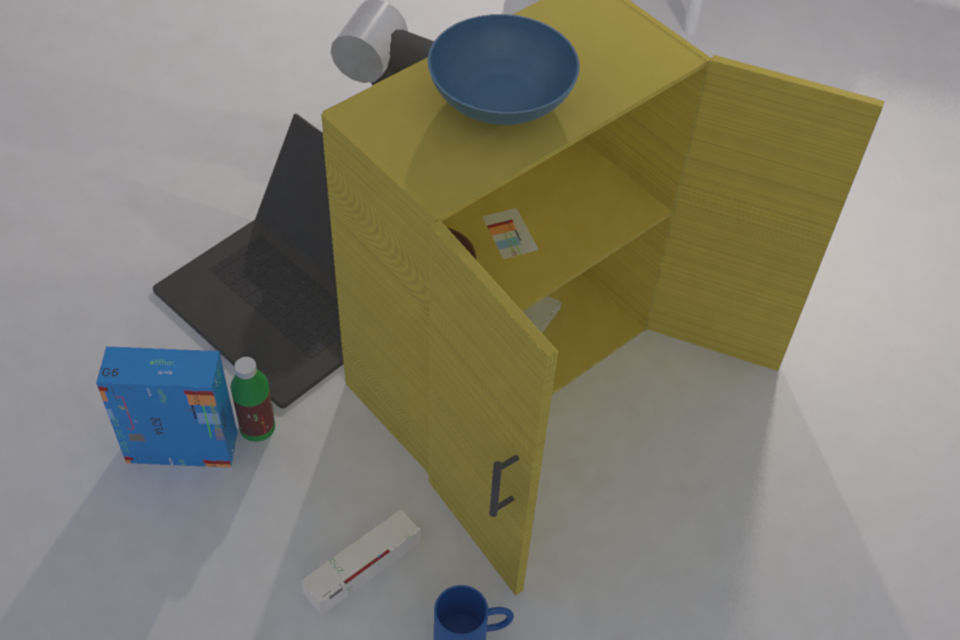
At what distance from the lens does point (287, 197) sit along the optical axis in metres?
2.066

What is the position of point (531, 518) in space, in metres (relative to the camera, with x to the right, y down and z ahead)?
(0.066, 0.254, 1.538)

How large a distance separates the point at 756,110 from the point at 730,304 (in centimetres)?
39.0

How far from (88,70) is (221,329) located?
0.729 meters

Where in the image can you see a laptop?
(272,278)

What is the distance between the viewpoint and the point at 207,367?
1.672 meters

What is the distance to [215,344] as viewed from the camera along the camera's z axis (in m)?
1.945

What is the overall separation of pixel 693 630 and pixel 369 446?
1.813ft

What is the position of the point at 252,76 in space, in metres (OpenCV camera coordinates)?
(-0.447, -0.479, 2.366)

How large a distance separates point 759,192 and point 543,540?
59.0 centimetres

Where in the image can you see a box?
(168, 406)

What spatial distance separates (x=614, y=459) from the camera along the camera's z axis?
185.2 cm

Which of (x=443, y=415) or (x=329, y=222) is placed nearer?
(x=443, y=415)

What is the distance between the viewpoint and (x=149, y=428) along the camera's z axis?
1.738 metres

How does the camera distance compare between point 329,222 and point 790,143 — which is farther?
point 329,222

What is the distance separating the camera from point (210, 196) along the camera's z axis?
85.17 inches

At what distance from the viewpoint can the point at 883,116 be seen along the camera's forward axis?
2.361 m

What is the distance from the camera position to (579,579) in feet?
5.663

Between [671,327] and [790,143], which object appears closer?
[790,143]
